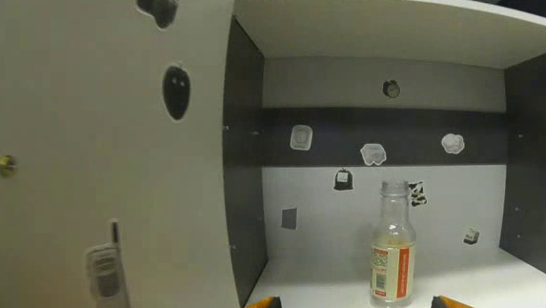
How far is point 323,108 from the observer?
524mm

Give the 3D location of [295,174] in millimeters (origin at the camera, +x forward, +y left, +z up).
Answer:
(531, -39, -41)

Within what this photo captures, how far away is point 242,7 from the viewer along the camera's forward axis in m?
0.328

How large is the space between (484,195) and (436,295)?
10.09 inches

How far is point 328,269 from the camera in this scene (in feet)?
1.588

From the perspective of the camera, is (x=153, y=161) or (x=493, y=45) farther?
(x=493, y=45)

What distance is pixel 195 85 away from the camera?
230 millimetres

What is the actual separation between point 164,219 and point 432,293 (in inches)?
15.15

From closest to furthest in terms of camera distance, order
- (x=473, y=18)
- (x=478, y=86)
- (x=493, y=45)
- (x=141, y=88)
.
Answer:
(x=141, y=88) → (x=473, y=18) → (x=493, y=45) → (x=478, y=86)

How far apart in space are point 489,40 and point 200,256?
480 millimetres

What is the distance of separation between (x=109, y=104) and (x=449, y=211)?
553mm

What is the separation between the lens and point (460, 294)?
0.331 m

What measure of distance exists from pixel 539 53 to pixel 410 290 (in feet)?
1.564

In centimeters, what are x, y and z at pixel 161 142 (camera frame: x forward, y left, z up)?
(18.4, 7.1, 0.9)

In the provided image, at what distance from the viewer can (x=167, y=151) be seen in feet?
0.627

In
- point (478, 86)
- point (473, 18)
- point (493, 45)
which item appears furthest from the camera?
point (478, 86)

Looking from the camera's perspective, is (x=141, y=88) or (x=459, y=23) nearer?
(x=141, y=88)

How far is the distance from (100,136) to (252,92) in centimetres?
35.8

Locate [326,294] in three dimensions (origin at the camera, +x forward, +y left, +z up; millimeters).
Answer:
(398, -68, -232)

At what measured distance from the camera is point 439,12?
0.290m

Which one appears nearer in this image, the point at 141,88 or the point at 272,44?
the point at 141,88

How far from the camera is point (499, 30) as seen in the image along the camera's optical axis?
0.967 ft

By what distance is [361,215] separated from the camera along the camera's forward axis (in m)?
0.510
